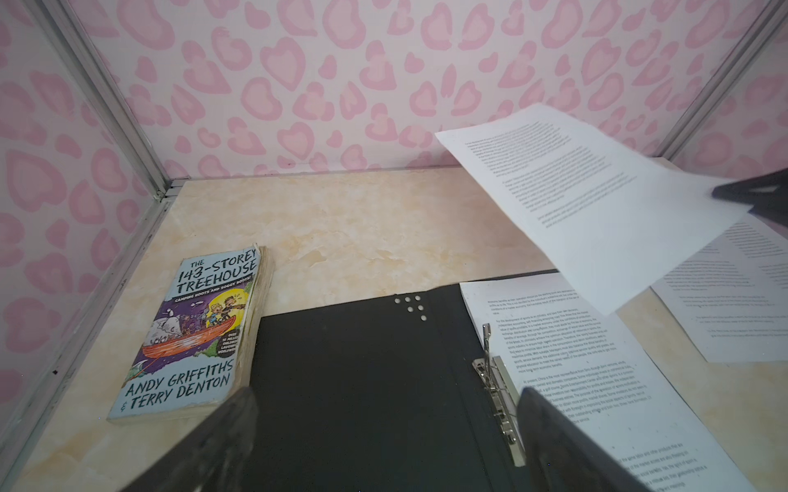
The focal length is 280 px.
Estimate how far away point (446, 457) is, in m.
0.273
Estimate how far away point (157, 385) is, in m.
0.286
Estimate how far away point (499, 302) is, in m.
0.387
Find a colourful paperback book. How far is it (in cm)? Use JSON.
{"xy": [193, 361], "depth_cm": 30.0}
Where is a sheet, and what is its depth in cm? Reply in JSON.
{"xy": [567, 351], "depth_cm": 34.6}
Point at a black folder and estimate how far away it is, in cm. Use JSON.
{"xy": [376, 415], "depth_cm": 29.5}
